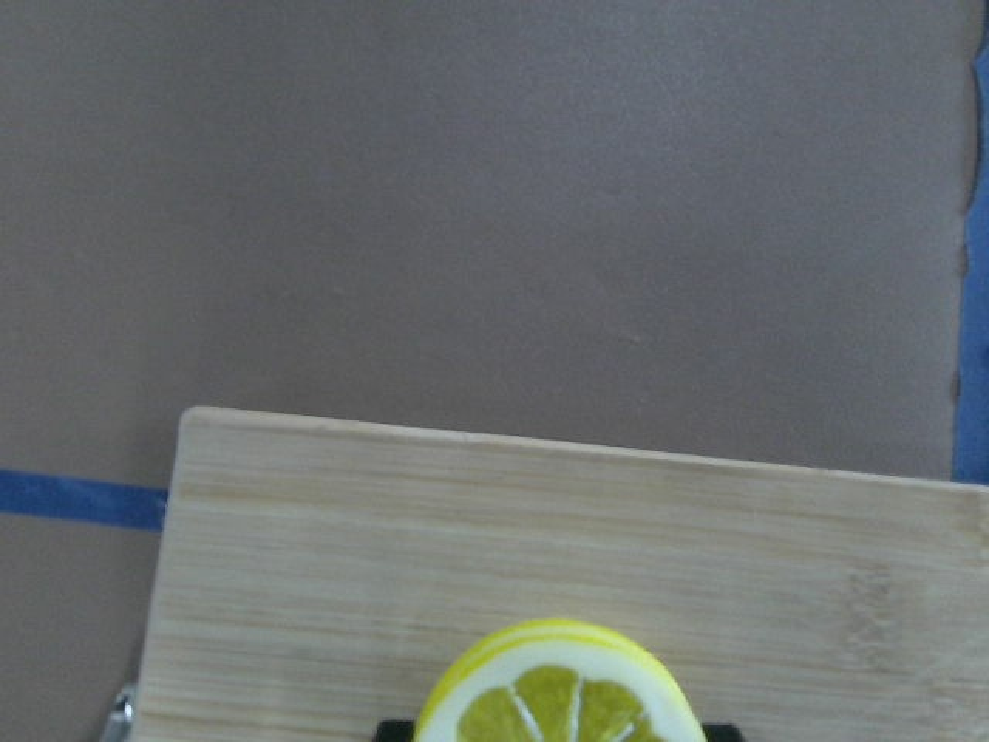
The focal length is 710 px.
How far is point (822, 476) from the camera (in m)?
0.159
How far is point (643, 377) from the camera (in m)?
0.182
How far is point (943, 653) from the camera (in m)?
0.154
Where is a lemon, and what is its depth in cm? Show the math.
Position in the image: (553, 679)
Edge pixels: (439, 680), (674, 680)
Size in pixels = 674 - 439 = 235 px
Actual size ~ 4.2 cm
Depth = focal length * actual size / size in pixels = 710 * 4.2 / 235 = 12.7 cm
